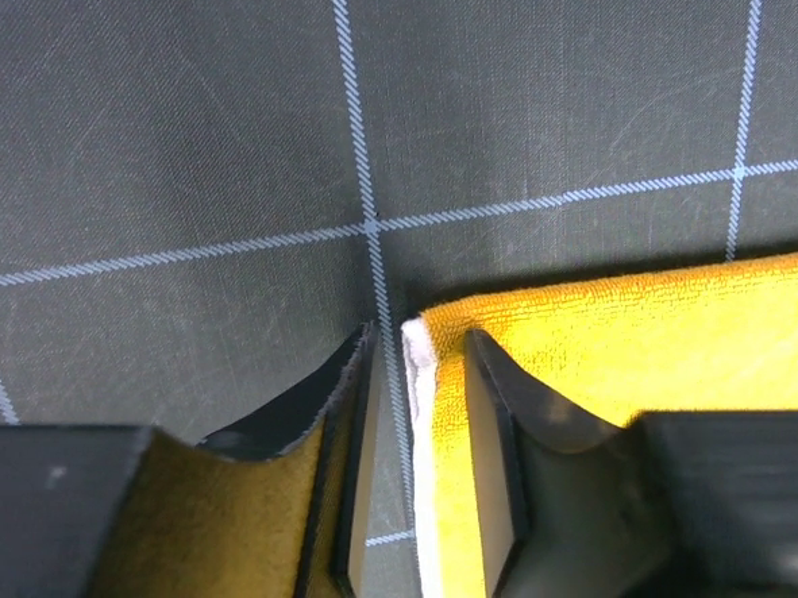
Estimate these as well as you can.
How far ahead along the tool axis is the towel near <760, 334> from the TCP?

0.7 cm

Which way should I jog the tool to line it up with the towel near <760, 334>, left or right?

right

